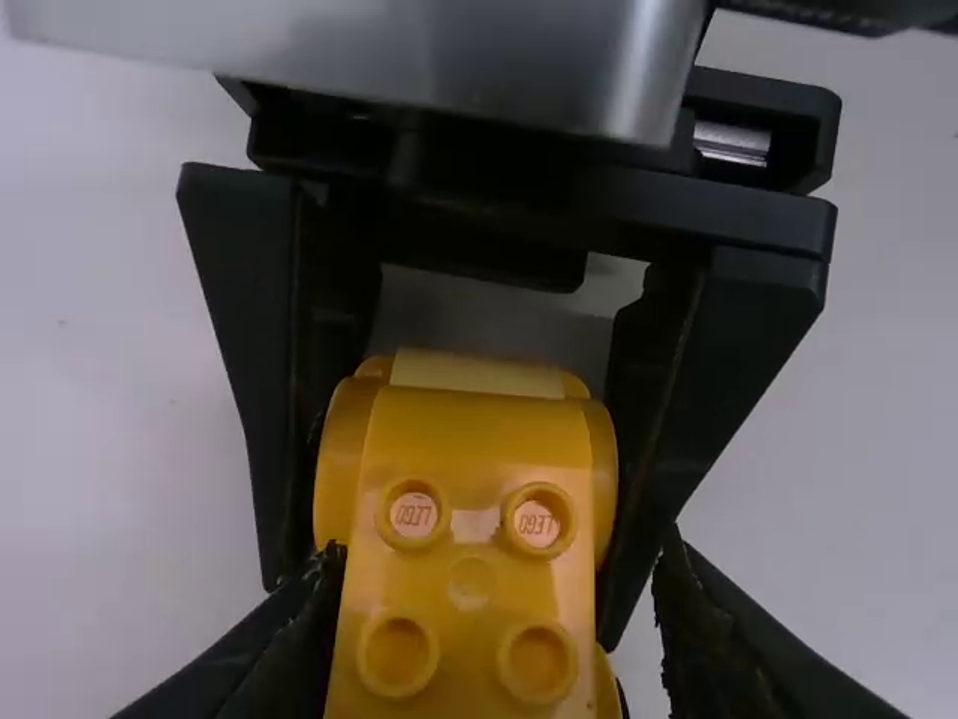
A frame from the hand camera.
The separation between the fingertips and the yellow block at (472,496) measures 1.9 centimeters.
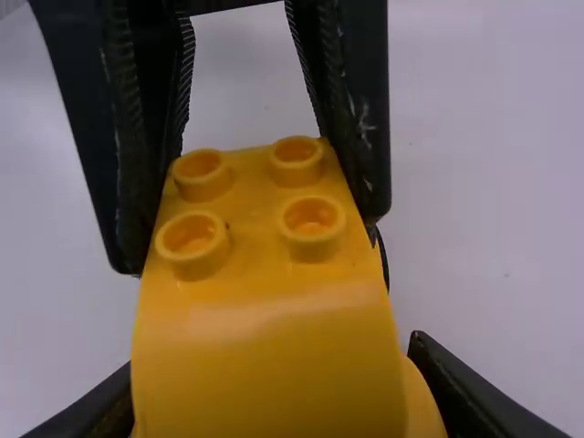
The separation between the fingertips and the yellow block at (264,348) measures 5.2 centimeters.
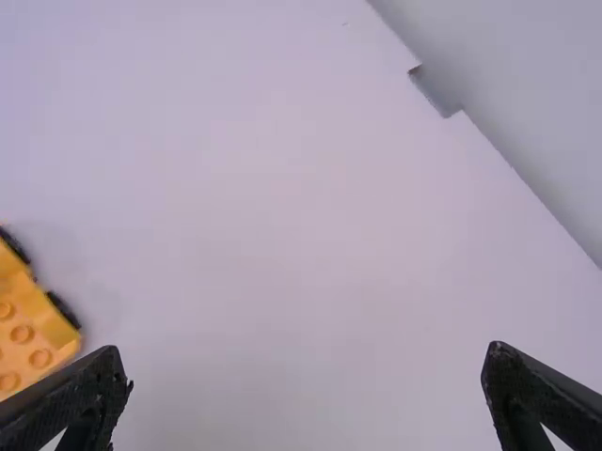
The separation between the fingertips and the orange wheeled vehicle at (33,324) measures 16.4 centimeters.
